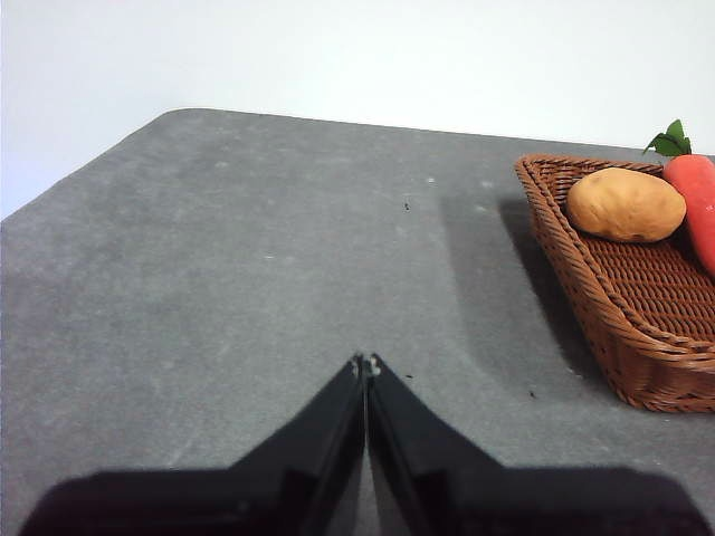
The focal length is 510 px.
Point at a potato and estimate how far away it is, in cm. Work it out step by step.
Location: (621, 206)
Opposite edges: (619, 240), (632, 171)
Size in pixels = √((632 - 619)² + (240 - 171)²) = 70 px
Actual size ≈ 6.0 cm
Depth = focal length · actual size / size in pixels = 510 · 6.0 / 70 = 43.7 cm
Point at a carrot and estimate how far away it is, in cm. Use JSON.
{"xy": [688, 172], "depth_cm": 43.9}
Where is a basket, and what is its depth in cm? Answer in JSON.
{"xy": [641, 298], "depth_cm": 37.4}
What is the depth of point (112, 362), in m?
0.291
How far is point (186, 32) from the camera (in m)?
0.676
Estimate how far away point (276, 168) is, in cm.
56.2
